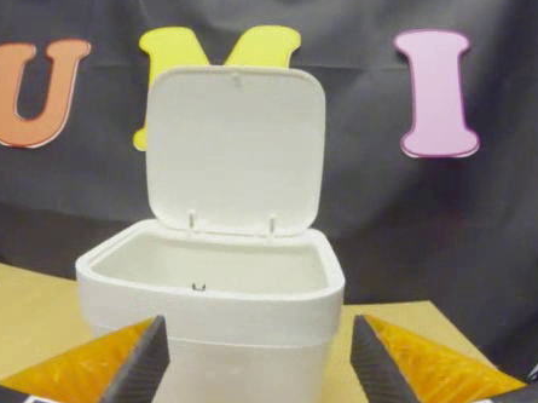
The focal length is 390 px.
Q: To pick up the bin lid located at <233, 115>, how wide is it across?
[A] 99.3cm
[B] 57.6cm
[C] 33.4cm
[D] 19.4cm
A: [D]
